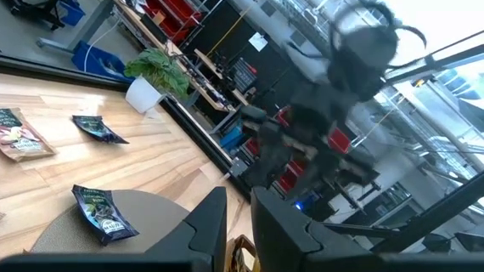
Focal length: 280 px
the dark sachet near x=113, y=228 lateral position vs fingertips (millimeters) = 120 to the left
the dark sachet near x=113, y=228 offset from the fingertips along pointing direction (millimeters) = 154
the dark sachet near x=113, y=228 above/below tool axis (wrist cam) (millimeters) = 122 down
